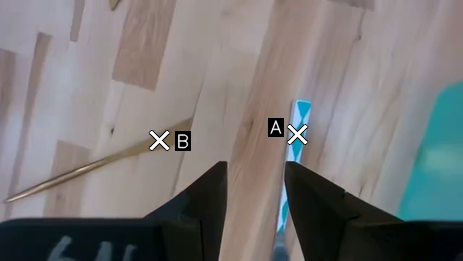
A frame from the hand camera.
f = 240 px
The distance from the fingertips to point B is 6 inches.
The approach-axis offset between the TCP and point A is 4 inches.
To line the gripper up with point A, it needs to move 2 inches to the right.
